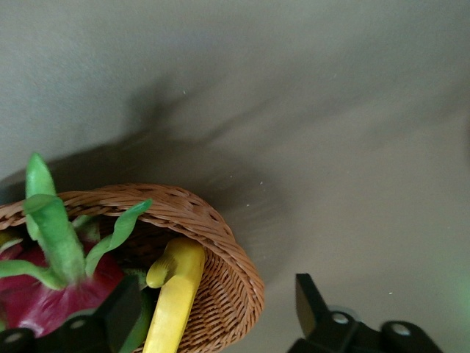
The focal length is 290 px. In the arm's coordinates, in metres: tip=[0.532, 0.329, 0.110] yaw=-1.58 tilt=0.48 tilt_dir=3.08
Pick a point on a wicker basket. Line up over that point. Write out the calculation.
Wicker basket: pixel (229, 301)
Where the gripper would land: (226, 174)
Gap right in the picture ≈ 0.001 m
Gap up in the picture ≈ -0.134 m
Picture right, in the arm's axes = (cos(yaw), sin(yaw)) = (cos(-1.58), sin(-1.58)) = (-0.009, -1.000)
Picture up, in the arm's axes = (-sin(yaw), cos(yaw)) = (1.000, -0.009)
Move = gap right × picture right + gap up × picture up = 0.001 × (-0.009, -1.000) + (-0.134) × (1.000, -0.009) = (-0.134, 0.000) m
Target = tip + move = (0.532, 0.329) + (-0.134, 0.000) = (0.398, 0.329) m
Length of the move = √((-0.134)² + 0.000²) = 0.134 m
Lined up already (within 0.02 m)? 0.134 ≥ 0.02, so no
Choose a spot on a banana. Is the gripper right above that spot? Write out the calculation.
Banana: pixel (177, 272)
Where the gripper would land: (226, 174)
Gap right in the picture ≈ -0.038 m
Gap up in the picture ≈ -0.049 m
Picture right, in the arm's axes = (cos(yaw), sin(yaw)) = (cos(-1.58), sin(-1.58)) = (-0.009, -1.000)
Picture up, in the arm's axes = (-sin(yaw), cos(yaw)) = (1.000, -0.009)
Move = gap right × picture right + gap up × picture up = -0.038 × (-0.009, -1.000) + (-0.049) × (1.000, -0.009) = (-0.049, 0.038) m
Target = tip + move = (0.532, 0.329) + (-0.049, 0.038) = (0.483, 0.367) m
Length of the move = √((-0.049)² + 0.038²) = 0.062 m
Lined up (within 0.02 m)? 0.062 ≥ 0.02, so no
